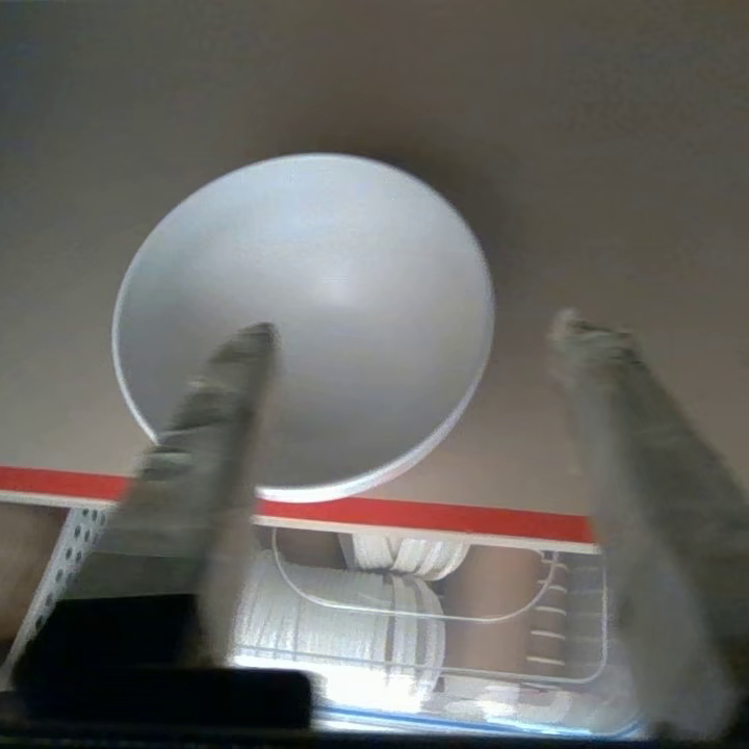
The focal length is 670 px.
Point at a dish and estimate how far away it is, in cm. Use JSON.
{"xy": [309, 302], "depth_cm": 26.0}
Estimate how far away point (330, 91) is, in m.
0.33
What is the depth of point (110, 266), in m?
0.30
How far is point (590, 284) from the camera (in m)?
0.28
